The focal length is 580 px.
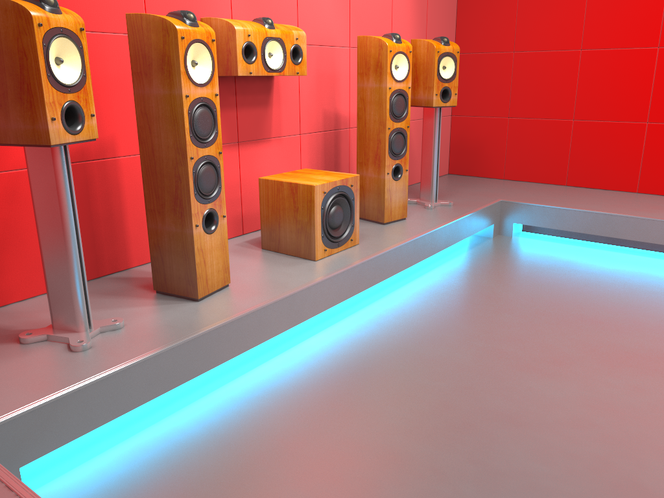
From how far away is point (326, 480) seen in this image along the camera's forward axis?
5.25 feet

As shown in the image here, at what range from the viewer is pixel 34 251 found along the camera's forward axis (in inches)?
87.9

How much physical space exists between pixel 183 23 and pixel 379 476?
1598mm

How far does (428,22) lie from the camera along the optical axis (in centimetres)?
433

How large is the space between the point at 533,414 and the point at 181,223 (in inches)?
55.2

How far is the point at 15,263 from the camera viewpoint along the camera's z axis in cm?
218

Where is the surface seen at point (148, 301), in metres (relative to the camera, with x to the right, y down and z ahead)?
(-0.71, 0.20, 2.21)

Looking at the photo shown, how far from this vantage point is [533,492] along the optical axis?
60.9 inches

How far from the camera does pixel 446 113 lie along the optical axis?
4823mm

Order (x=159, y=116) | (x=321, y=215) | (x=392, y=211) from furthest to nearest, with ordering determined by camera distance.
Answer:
(x=392, y=211), (x=321, y=215), (x=159, y=116)

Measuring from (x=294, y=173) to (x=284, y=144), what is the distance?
0.45 m

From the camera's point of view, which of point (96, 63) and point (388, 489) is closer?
point (388, 489)

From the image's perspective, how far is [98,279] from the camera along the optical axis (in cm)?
247

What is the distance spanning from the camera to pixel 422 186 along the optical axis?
385 cm

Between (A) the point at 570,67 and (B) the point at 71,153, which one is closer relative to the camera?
(B) the point at 71,153

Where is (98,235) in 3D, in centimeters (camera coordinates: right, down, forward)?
(-99, -6, 245)

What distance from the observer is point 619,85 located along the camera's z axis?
13.4 feet

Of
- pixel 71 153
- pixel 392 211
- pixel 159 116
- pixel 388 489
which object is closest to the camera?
pixel 388 489

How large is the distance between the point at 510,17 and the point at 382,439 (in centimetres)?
376

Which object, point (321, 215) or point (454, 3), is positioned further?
point (454, 3)

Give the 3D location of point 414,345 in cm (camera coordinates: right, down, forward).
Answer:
(34, 40, 240)

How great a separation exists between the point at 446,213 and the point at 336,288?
1325 mm

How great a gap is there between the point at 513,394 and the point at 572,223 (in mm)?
2049
